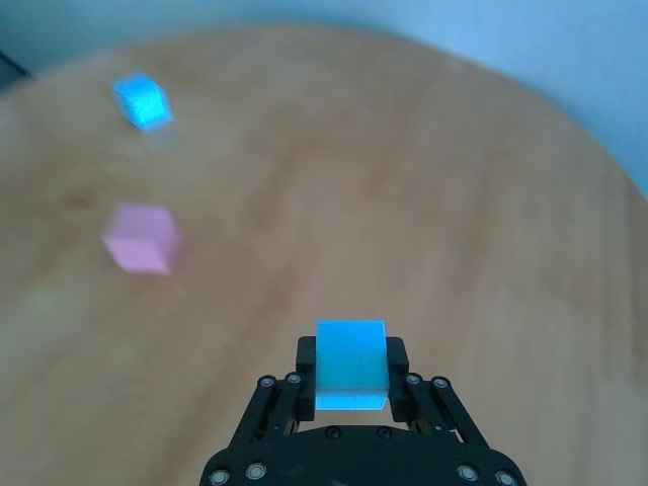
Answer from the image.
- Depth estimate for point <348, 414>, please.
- approximately 20.8 cm
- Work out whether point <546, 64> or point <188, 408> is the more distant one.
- point <546, 64>
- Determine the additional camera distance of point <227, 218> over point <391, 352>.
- approximately 13.7 cm
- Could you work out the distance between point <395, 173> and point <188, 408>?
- approximately 23.0 cm
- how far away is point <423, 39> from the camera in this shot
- approximately 49.0 cm
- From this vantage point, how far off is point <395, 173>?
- approximately 33.1 cm
